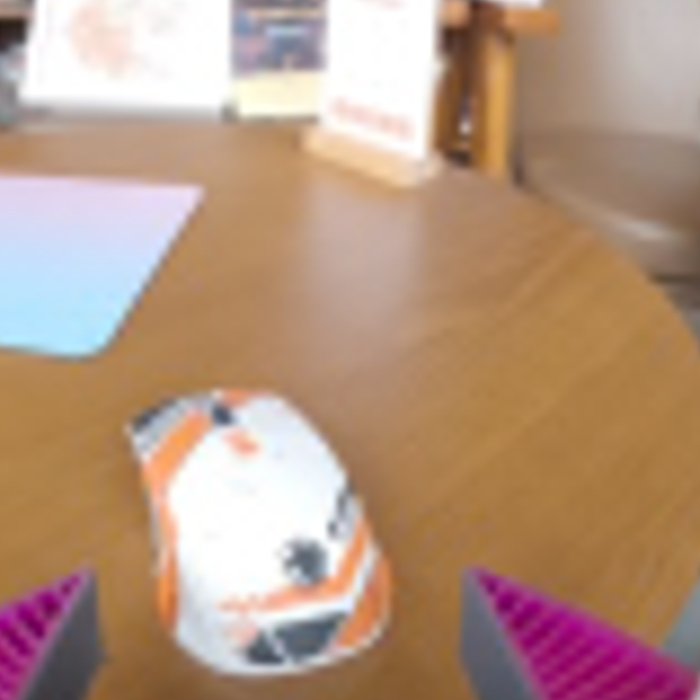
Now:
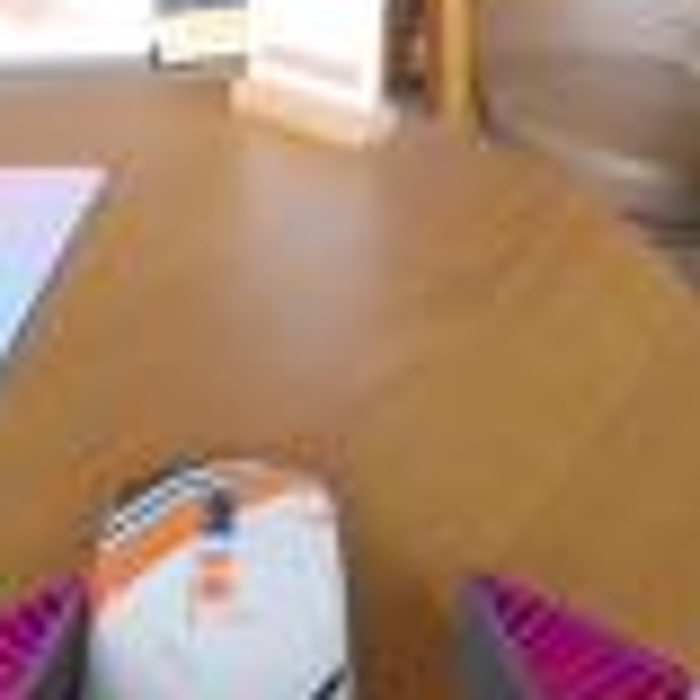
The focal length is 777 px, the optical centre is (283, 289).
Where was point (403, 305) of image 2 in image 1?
[434, 298]
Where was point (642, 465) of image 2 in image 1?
[610, 413]
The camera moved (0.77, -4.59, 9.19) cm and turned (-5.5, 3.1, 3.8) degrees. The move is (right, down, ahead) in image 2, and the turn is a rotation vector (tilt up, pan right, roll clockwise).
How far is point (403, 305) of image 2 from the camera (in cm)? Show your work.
In image 1: (434, 298)
Lens distortion: small
Without the rotation = (434, 298) rotated by (5.5, -3.1, -3.8) degrees = (389, 215)
Disparity in y = 215 - 305 = -90 px
Pixels from centre = 215 - 289 = -74 px
Depth = (focal length * move down - pixels from centre * move ahead) / disparity = (777 * (-4.59) - (-74) * 9.19) / (-90) = (-3566.43 - (-680.06)) / (-90) = -2886.37 / (-90) = 32.1 cm
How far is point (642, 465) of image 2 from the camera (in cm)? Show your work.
In image 1: (610, 413)
Lens distortion: too large to triangulate
Estimated depth ≈ 24.2 cm
